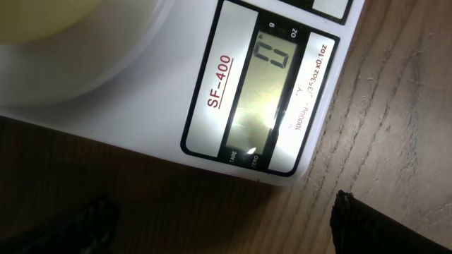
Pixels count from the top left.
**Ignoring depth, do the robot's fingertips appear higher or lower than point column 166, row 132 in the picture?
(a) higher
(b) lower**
(b)

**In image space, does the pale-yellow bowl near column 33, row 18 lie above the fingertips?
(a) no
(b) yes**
(b)

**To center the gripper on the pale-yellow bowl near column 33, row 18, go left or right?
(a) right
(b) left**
(b)

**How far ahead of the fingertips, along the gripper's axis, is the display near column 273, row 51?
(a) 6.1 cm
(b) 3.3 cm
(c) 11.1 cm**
(b)

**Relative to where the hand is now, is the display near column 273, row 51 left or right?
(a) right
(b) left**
(a)

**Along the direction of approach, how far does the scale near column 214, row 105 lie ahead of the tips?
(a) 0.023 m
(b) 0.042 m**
(a)

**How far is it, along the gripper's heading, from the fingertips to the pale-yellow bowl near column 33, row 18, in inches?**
0.5 in

